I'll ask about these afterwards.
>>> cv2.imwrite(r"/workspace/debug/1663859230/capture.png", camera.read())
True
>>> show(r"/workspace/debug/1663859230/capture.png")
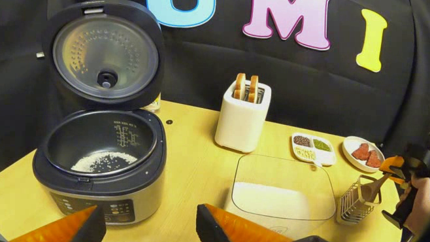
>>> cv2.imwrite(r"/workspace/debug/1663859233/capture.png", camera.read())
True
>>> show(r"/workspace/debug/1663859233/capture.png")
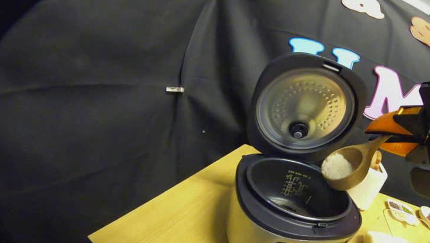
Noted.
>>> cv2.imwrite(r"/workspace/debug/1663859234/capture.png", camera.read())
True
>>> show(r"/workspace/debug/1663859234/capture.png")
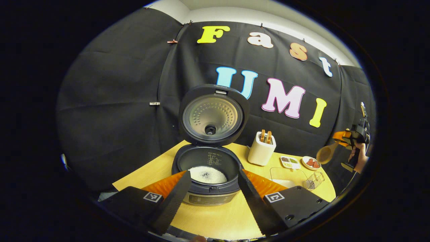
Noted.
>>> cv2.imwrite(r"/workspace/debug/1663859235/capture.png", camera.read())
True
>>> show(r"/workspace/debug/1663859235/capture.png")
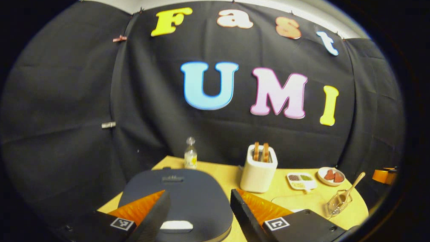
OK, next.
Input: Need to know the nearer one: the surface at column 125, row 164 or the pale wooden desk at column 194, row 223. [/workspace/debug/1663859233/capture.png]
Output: the pale wooden desk at column 194, row 223
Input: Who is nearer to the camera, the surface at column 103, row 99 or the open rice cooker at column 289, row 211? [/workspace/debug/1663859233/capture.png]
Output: the open rice cooker at column 289, row 211
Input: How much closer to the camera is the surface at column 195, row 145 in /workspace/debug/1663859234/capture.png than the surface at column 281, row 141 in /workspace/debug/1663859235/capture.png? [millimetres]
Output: 317mm
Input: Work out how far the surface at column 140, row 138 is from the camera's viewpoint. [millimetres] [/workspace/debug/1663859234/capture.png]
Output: 743mm
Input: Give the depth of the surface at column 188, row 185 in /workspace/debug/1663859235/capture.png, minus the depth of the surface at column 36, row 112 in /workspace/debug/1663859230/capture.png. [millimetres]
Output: -442mm
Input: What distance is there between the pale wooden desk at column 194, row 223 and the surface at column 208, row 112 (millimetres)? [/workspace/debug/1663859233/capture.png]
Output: 677mm
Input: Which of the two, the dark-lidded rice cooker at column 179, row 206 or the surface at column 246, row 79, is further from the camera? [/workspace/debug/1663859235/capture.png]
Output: the surface at column 246, row 79
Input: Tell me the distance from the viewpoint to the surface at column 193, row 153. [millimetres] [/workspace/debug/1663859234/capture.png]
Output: 389mm
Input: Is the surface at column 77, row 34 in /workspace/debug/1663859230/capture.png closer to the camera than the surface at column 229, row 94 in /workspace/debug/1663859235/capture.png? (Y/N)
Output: Y
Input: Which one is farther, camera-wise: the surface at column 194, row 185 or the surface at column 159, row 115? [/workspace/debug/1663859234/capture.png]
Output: the surface at column 159, row 115
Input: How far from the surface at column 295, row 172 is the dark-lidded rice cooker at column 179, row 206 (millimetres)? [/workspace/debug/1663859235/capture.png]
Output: 702mm
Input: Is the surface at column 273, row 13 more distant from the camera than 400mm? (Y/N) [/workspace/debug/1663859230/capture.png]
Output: Y
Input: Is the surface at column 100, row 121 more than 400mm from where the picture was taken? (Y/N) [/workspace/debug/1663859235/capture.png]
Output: Y
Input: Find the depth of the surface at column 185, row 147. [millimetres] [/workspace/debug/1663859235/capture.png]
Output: 786mm
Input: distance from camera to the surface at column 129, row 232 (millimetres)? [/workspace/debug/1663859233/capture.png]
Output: 285mm
